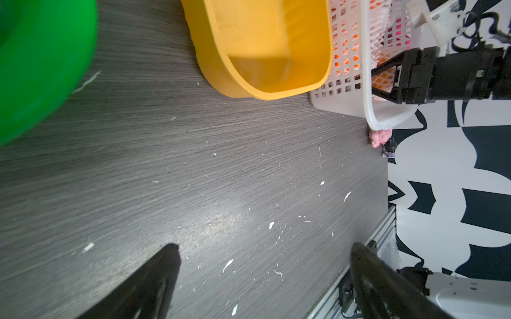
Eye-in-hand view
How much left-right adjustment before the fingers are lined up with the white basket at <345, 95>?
11.2 centimeters to the right
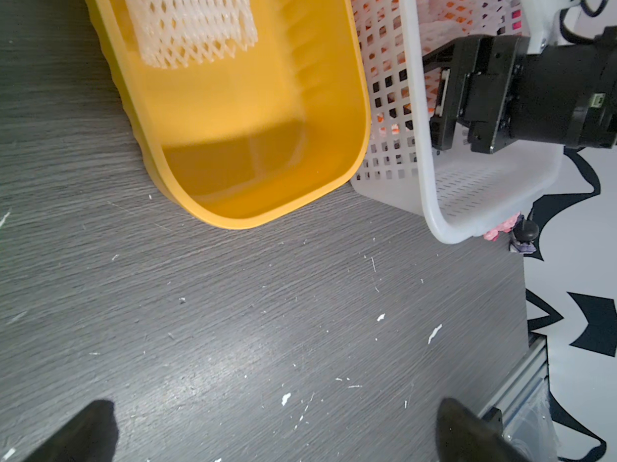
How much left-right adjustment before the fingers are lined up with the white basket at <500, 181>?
23.5 centimeters to the right
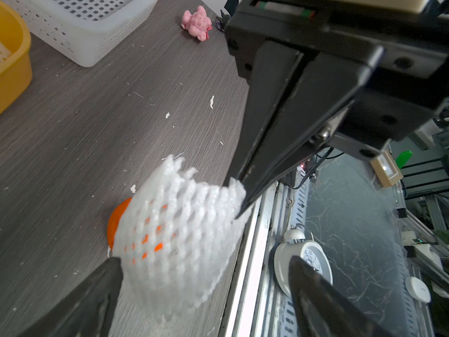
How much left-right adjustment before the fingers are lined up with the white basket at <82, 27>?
12.4 centimeters to the left
